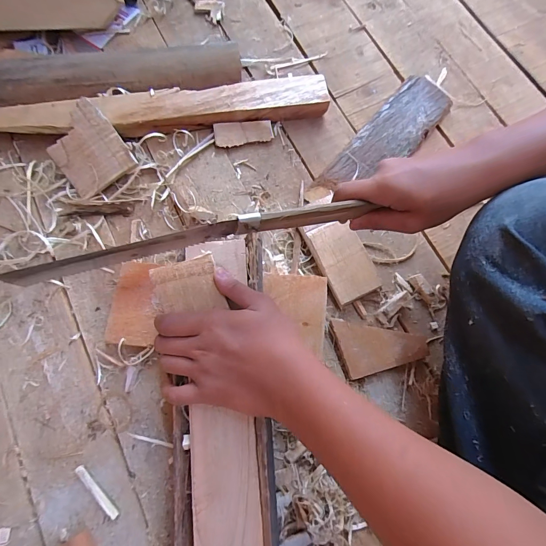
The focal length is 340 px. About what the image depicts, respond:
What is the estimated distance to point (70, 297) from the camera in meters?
0.394

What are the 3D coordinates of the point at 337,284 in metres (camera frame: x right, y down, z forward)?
(0.077, 0.014, 0.399)

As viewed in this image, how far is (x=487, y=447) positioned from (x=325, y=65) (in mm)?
522

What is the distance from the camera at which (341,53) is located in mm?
516

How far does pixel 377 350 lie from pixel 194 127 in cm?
37.3

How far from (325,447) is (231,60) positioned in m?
0.498

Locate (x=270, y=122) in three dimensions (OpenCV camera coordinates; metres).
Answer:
(-0.003, -0.208, 0.465)

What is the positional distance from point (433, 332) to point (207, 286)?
0.892 feet

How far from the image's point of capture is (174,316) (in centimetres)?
29.9

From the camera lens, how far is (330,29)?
528 millimetres

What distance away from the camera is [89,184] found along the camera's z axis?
427 mm

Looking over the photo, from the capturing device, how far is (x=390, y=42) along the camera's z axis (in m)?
0.525

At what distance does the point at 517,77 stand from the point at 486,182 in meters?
0.373

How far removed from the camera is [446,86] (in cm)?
50.5

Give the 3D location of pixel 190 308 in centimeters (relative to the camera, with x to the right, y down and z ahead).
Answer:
(-7.7, 3.4, 31.4)

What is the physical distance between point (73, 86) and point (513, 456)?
0.631m

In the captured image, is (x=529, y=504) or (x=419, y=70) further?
(x=419, y=70)

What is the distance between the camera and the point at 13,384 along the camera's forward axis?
36.5cm

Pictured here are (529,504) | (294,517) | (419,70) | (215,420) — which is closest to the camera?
(529,504)

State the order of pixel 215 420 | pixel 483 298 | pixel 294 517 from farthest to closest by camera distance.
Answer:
pixel 294 517
pixel 215 420
pixel 483 298

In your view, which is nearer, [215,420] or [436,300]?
[215,420]

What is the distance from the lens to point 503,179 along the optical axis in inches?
11.30

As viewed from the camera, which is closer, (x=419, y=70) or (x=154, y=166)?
(x=154, y=166)
